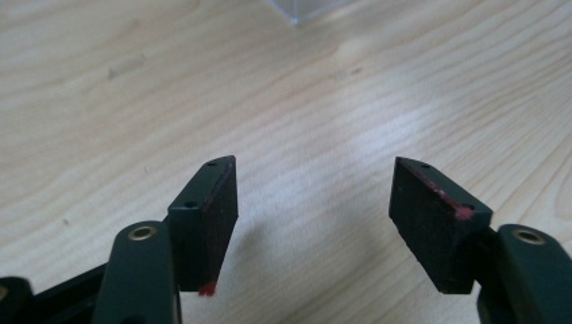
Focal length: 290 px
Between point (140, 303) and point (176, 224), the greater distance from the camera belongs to point (176, 224).
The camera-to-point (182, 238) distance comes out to 76 mm.
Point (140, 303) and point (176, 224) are 26 mm apart.
